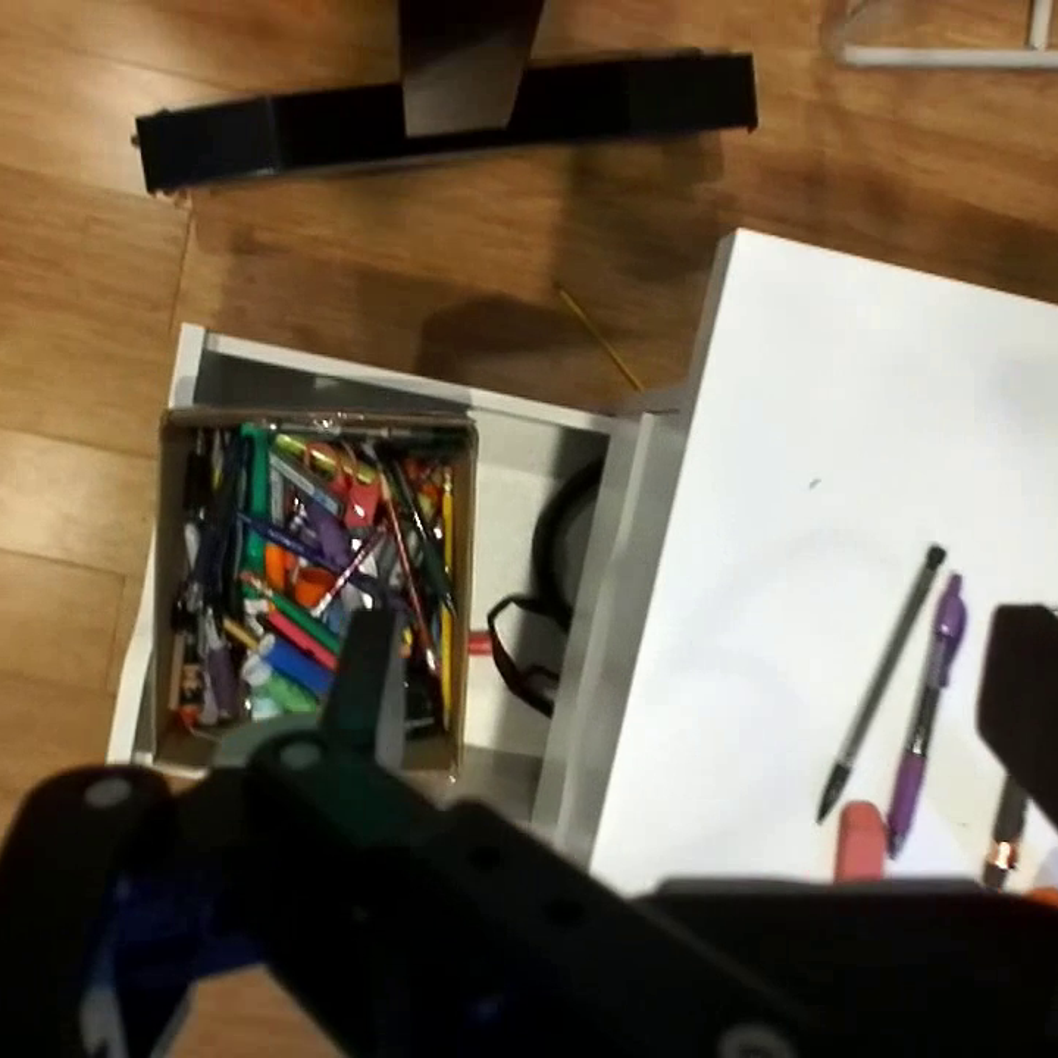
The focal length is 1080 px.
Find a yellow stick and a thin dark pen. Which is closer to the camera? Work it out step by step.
Yellow stick: pixel (598, 337), depth ≈ 124.1 cm
Thin dark pen: pixel (880, 682), depth ≈ 52.4 cm
Comparison: 52.4 < 124.1
Closer to the camera: thin dark pen
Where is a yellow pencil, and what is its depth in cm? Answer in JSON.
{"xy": [447, 589], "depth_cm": 74.5}
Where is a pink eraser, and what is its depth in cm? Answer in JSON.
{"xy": [860, 841], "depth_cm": 52.3}
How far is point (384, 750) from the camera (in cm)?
13.4
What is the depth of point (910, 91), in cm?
123.5
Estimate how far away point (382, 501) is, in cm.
74.1
